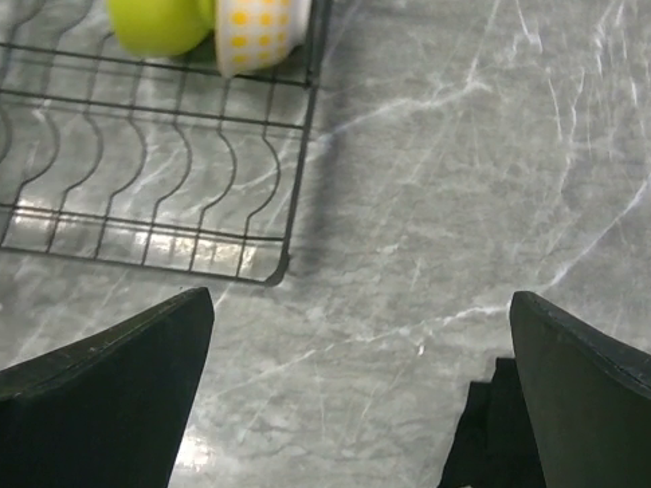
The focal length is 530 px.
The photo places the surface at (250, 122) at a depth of 44.0 cm.
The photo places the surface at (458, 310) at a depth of 41.5 cm.
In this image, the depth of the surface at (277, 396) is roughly 41.3 cm.
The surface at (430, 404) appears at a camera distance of 40.7 cm.
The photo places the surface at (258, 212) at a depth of 43.2 cm.
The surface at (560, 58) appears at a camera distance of 44.0 cm.
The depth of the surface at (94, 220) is 43.9 cm.
